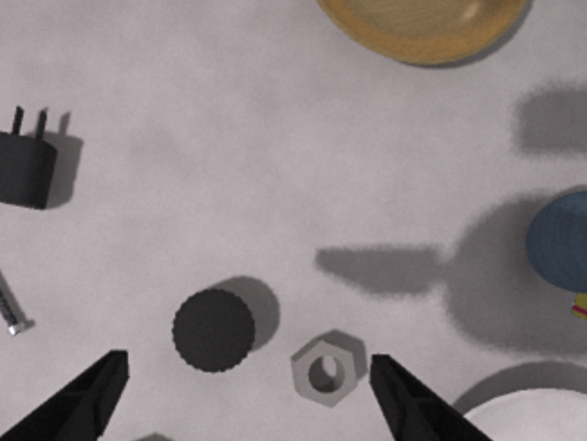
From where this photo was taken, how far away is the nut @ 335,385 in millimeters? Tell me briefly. 255 mm, roughly.
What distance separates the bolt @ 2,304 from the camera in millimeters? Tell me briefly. Close to 229 mm.
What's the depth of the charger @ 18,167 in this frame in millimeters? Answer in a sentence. It's about 224 mm away.
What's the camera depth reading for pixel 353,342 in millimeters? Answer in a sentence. It's about 270 mm away.
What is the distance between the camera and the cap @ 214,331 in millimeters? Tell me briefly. Approximately 231 mm.
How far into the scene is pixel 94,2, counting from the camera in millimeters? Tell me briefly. 270 mm, roughly.
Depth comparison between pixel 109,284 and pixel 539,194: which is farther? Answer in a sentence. Pixel 539,194 is farther.
